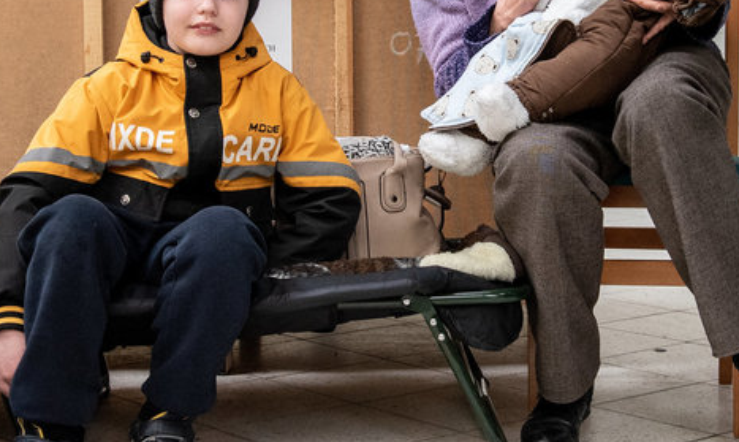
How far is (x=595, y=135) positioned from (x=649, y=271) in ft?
1.40

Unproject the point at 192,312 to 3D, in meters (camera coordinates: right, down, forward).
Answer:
(-0.27, 0.14, 2.09)

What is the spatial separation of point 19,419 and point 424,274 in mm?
666

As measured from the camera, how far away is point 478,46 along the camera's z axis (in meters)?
2.67

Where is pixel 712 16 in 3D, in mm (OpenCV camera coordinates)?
(611, -363, 2385)

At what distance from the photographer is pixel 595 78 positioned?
2327mm

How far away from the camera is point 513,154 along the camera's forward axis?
7.44 feet

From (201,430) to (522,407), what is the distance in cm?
62

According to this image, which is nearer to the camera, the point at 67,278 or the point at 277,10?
the point at 67,278

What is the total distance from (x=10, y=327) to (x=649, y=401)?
1.24 m

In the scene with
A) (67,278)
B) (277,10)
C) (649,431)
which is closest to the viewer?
(67,278)

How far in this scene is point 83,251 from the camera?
2.04 meters

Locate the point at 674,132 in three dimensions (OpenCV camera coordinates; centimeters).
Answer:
(50, -14, 219)

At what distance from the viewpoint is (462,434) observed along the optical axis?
2.42 meters

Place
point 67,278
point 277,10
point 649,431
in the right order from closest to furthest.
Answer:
1. point 67,278
2. point 649,431
3. point 277,10

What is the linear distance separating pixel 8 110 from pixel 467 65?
1219mm

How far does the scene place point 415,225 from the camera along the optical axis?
2.63m

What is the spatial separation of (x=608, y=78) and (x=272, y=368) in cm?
108

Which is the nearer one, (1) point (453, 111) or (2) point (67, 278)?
(2) point (67, 278)

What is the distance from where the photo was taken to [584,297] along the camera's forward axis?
2.26 meters

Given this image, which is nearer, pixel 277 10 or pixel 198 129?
pixel 198 129

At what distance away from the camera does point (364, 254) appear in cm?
262

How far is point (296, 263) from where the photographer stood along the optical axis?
2.39 metres
